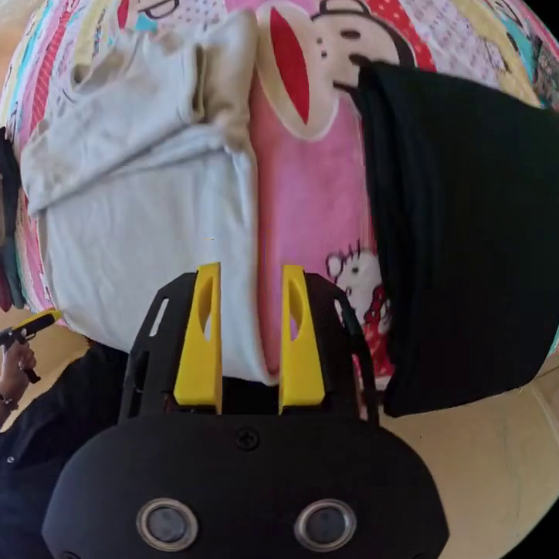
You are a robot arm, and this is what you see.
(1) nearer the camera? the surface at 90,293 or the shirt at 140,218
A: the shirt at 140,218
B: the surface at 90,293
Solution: A
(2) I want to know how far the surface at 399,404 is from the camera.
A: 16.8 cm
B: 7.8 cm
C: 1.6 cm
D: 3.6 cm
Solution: A
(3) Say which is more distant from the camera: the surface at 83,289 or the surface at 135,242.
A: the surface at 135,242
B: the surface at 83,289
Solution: B
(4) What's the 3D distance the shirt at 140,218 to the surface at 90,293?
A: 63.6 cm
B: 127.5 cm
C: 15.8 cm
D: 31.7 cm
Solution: C
